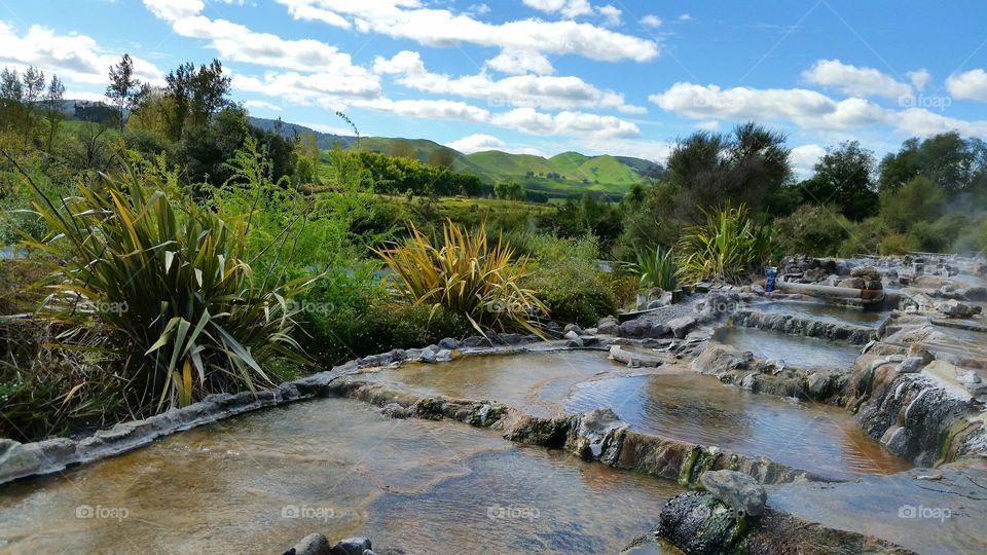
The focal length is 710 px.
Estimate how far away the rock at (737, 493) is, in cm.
290.0
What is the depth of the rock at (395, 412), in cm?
486.7
